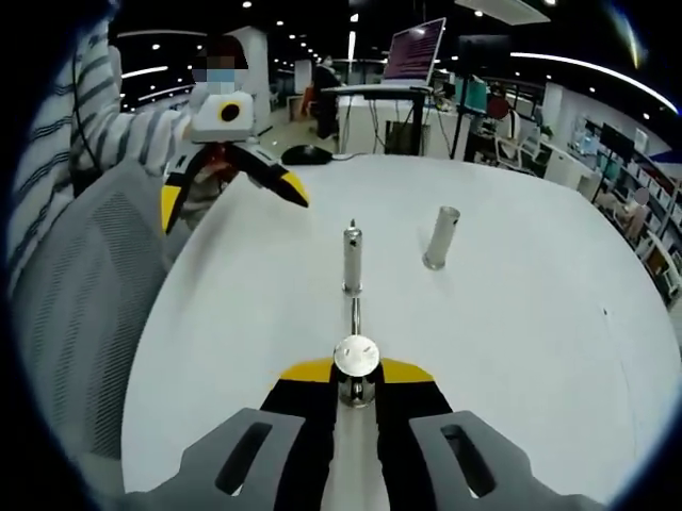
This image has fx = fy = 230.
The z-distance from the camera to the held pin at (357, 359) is 10.1 centimetres.
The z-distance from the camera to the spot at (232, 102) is 17.2 centimetres.
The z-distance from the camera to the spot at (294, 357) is 15.6 centimetres.
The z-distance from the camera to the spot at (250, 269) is 22.1 centimetres.
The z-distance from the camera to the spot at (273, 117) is 406.3 centimetres.
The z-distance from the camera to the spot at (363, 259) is 23.5 centimetres.
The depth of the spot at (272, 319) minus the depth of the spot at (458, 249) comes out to -6.9 centimetres.
